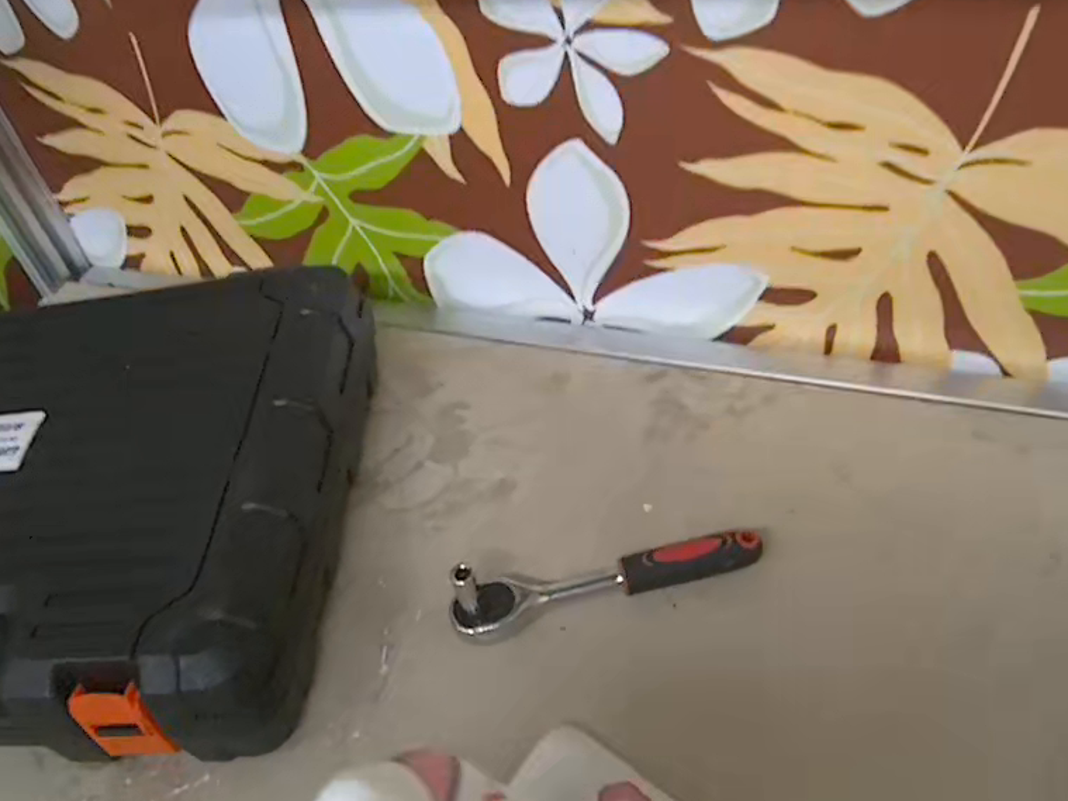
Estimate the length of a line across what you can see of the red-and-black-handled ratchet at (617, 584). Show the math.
Physical size ≈ 13.4 cm
Edges: (451, 605), (735, 570)
Apparent size = √((735 − 451)² + (605 − 570)²) = 286 px
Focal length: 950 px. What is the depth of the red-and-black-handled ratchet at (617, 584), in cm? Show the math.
Depth = focal length × physical size ÷ apparent size = 950 × 13.4 ÷ 286 = 44.5 cm
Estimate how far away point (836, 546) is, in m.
0.448
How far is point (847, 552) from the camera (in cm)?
44.4
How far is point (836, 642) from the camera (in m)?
0.420
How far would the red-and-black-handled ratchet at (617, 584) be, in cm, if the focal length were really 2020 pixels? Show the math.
Depth = focal length × physical size ÷ apparent size = 2020 × 13.4 ÷ 286 = 94.6 cm
